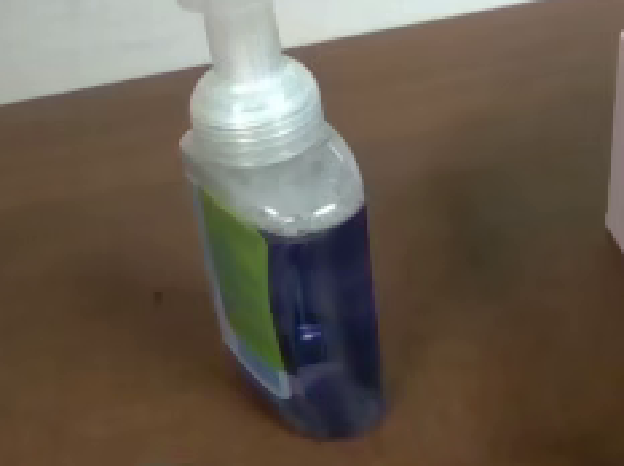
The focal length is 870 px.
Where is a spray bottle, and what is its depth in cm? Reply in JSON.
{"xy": [279, 196], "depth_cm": 26.3}
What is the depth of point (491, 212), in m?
0.419
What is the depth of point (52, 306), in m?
0.419
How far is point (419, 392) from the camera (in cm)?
33.0
